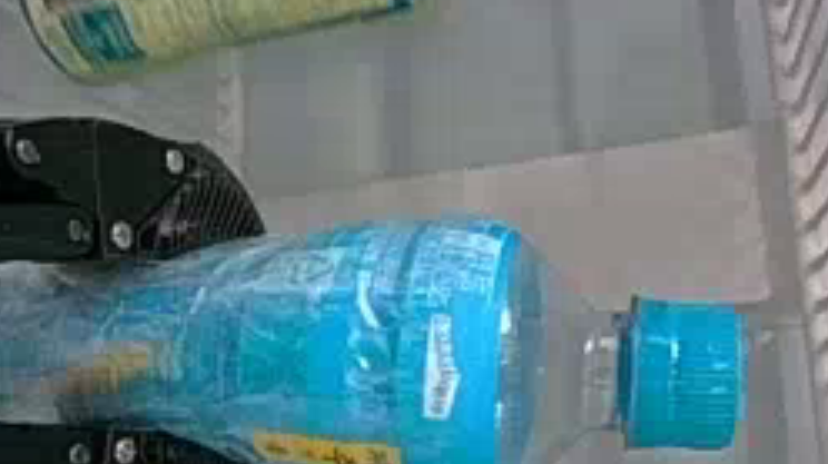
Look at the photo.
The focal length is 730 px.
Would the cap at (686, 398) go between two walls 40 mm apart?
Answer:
yes
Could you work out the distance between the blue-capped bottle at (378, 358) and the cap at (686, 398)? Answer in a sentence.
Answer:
A straight line from the blue-capped bottle at (378, 358) to the cap at (686, 398) would be 58 mm long.
